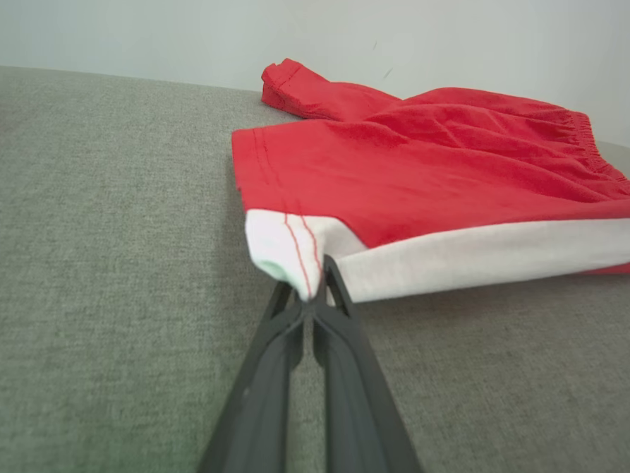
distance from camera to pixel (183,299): 12.8 cm.
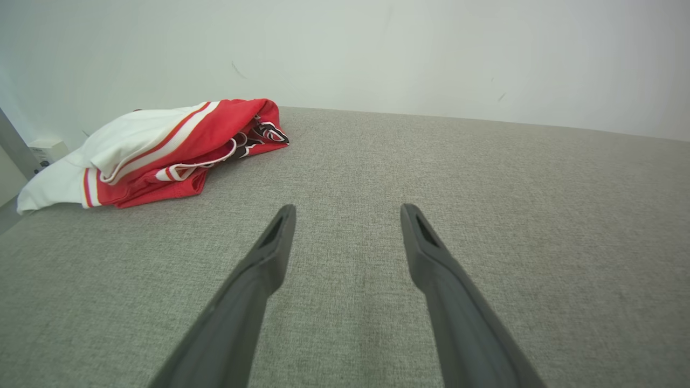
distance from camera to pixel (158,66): 55.0 cm.
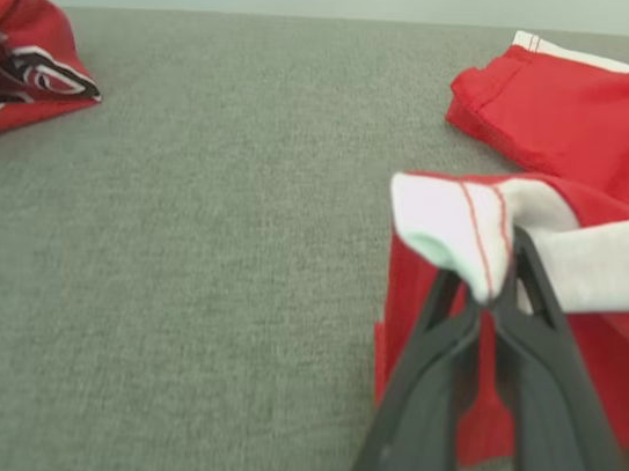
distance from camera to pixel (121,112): 28.3 cm.
